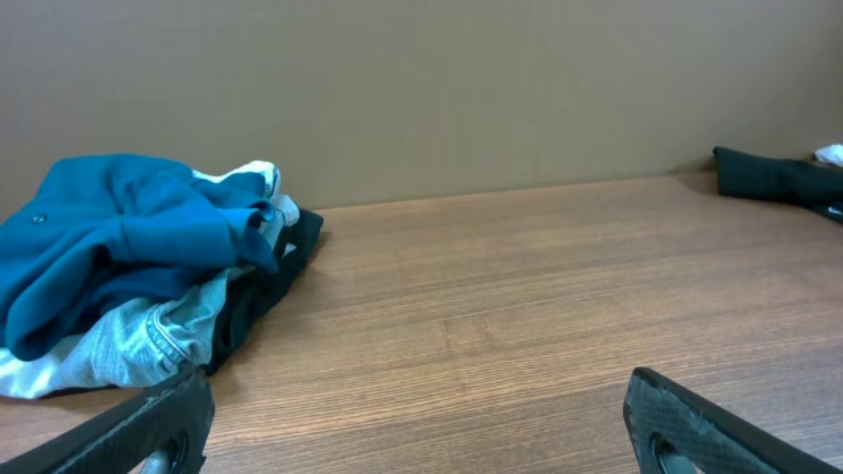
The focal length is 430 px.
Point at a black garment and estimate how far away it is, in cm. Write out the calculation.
Location: (256, 291)
Edges: (242, 276), (274, 304)
Span in pixels = √((274 - 242)² + (304 - 276)²) = 43 px
Physical span ≈ 4.2 cm
Distance from the camera = focal length × physical span / span in pixels = 430 × 4.2 / 43 = 42.0 cm
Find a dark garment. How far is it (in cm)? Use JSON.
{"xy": [127, 228], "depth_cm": 30.5}
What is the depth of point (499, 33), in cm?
54.4
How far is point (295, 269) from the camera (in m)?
0.46
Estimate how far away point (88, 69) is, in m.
0.48
